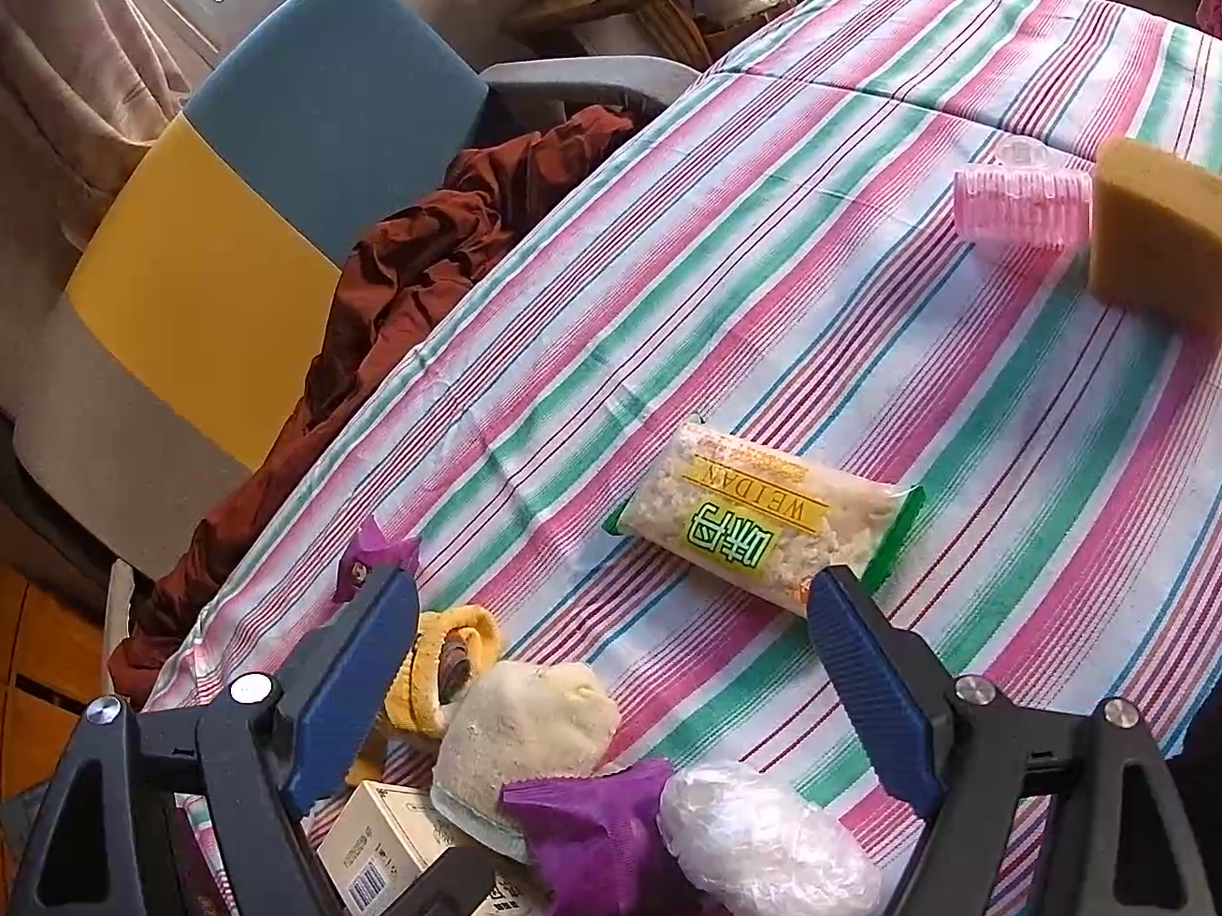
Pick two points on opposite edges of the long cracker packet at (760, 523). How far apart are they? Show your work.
Actual size: about 4.9 cm
Opposite edges: (742, 587), (782, 451)
Size in the image = sqrt((782 - 742)^2 + (587 - 451)^2) = 142 px
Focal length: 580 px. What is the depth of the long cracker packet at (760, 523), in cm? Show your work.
Distance = focal length * actual size / size in the image = 580 * 4.9 / 142 = 20.0 cm
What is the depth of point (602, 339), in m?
0.31
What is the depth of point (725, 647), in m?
0.19
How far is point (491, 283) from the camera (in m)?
0.40
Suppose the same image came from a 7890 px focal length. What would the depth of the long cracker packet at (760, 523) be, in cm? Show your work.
Distance = focal length * actual size / size in the image = 7890 * 4.9 / 142 = 272.3 cm
